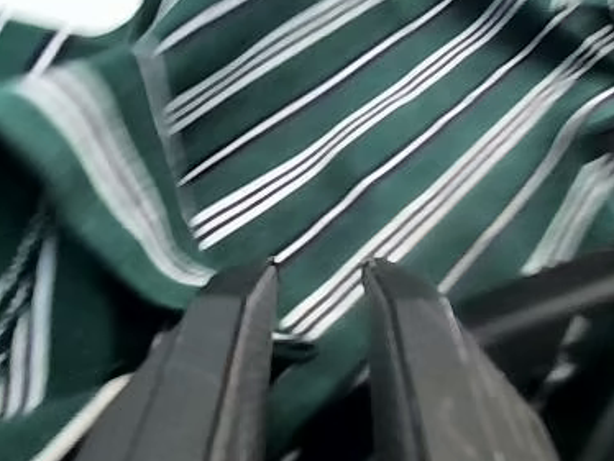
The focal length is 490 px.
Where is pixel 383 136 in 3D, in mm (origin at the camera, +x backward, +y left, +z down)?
(-169, -26, -32)

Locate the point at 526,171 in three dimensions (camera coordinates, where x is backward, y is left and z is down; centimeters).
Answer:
(-17.0, -7.5, -2.0)

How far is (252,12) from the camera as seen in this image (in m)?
0.17

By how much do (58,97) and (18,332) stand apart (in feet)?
0.18

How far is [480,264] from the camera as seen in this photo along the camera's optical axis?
0.14 m

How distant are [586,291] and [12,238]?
0.399 ft

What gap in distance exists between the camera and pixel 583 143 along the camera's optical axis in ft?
0.59

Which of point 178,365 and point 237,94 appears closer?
point 178,365

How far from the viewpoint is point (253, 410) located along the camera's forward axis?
0.225 ft

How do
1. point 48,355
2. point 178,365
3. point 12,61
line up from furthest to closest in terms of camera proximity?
point 12,61, point 48,355, point 178,365

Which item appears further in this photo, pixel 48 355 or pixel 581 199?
pixel 581 199

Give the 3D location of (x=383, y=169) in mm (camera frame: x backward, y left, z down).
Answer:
(-161, -25, -20)

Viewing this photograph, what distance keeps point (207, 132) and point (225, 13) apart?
0.04 m

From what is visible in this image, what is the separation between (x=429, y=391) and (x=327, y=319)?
6.3cm

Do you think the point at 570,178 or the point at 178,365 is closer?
the point at 178,365

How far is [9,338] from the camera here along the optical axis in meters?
0.11

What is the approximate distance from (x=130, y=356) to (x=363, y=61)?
132 millimetres

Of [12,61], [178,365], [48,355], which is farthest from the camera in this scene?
[12,61]

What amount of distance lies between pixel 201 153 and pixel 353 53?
7.3 centimetres

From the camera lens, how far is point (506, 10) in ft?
0.69

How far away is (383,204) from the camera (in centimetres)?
15.2

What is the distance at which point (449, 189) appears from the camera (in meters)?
0.16

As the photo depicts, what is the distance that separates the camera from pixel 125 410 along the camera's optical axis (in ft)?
0.20
